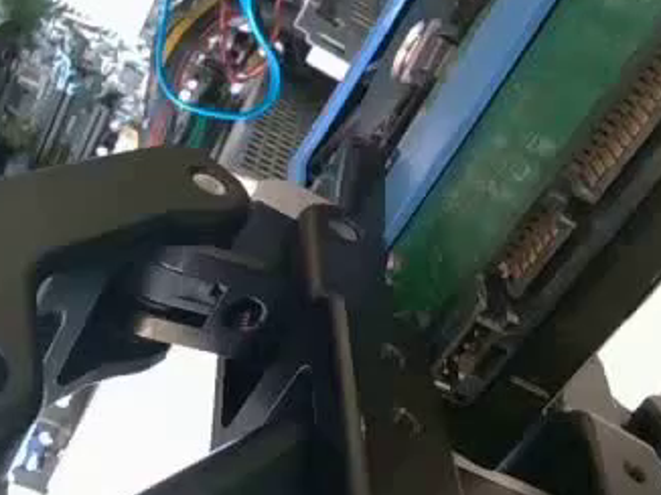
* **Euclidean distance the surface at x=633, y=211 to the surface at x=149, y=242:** 2 in
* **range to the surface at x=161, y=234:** 4 in
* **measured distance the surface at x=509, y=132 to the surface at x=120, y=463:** 22 in
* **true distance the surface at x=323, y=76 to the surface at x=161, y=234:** 14 in
